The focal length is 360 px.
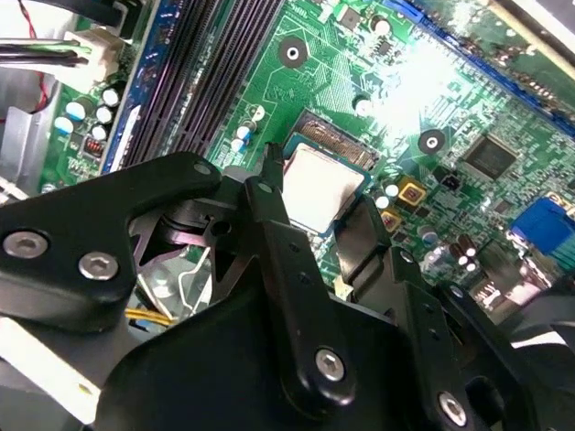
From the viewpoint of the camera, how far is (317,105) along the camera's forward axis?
159mm

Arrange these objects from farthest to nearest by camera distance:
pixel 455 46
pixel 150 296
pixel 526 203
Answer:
pixel 150 296, pixel 526 203, pixel 455 46

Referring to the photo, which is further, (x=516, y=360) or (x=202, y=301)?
(x=202, y=301)

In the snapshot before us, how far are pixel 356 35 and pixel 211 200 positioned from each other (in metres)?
0.093

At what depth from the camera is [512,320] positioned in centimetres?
15.6

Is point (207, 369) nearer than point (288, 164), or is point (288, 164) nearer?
point (207, 369)

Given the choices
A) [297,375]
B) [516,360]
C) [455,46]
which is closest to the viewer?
[297,375]

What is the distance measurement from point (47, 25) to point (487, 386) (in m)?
0.200

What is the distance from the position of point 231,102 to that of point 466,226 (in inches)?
5.35

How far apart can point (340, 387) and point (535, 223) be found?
0.165m

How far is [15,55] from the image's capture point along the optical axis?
0.113 metres

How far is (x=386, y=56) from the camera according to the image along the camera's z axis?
14.8 centimetres

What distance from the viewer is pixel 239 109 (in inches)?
6.32

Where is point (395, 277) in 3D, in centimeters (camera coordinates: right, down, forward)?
(3.3, 1.9, 11.2)

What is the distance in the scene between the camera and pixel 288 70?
0.151 metres

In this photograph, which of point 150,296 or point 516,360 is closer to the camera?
point 516,360

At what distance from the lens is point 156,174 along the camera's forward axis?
0.096 metres

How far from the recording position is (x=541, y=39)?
8.1 cm

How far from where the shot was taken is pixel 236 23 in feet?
0.460

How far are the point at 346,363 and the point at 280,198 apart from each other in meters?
0.059

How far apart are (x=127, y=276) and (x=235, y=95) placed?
11.0 cm

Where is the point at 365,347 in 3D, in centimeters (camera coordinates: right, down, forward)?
(1.8, 3.0, 8.2)

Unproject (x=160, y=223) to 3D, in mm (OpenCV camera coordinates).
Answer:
(-36, 2, 103)
